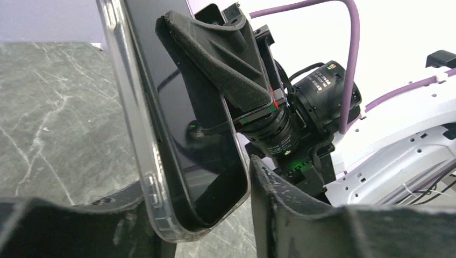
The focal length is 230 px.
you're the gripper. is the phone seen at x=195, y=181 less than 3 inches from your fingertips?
yes
